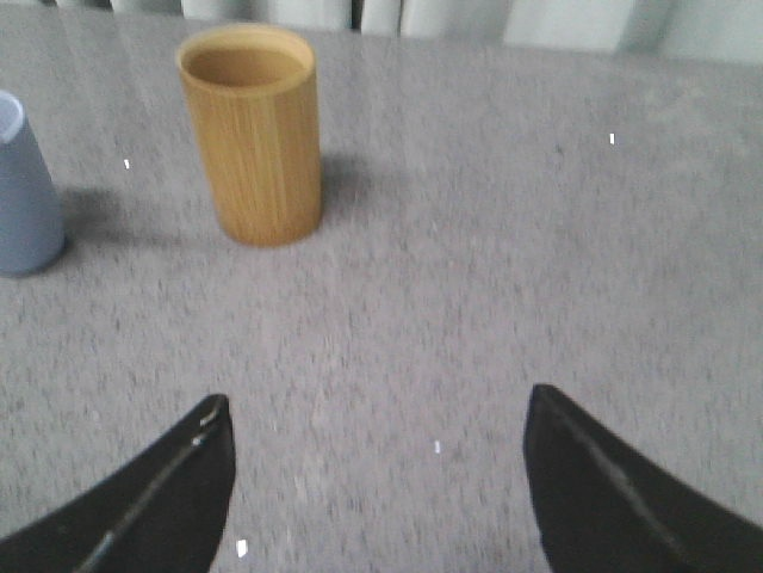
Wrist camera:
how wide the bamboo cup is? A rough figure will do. around 7cm
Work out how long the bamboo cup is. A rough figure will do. around 14cm
